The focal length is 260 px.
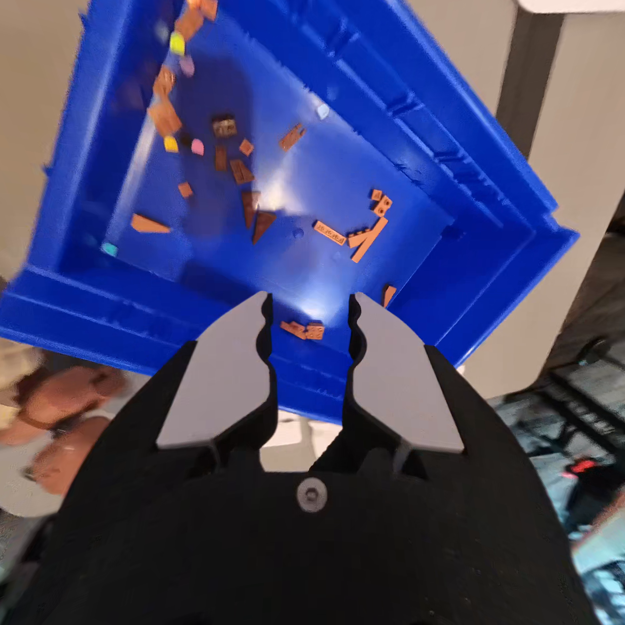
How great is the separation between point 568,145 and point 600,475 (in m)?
2.337

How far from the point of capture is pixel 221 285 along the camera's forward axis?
243 millimetres

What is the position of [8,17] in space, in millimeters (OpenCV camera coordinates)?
(-171, -166, 147)

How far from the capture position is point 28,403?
0.189 metres

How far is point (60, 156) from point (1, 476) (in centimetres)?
36.0

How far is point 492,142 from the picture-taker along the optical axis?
0.462 ft

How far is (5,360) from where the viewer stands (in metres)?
0.172

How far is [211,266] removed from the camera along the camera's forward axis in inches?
9.15

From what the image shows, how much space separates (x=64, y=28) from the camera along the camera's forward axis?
0.504 feet

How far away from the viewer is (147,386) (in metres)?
0.075

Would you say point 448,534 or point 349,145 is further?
point 349,145

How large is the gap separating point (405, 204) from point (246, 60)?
163 millimetres

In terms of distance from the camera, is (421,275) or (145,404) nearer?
(145,404)

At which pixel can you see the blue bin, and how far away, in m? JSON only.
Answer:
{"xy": [490, 257], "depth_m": 0.220}

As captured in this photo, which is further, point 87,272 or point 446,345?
point 446,345

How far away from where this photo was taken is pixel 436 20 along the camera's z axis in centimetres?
19.0

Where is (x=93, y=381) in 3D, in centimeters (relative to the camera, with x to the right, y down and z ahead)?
(-18.5, 5.9, 22.2)

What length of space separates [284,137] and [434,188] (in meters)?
0.132
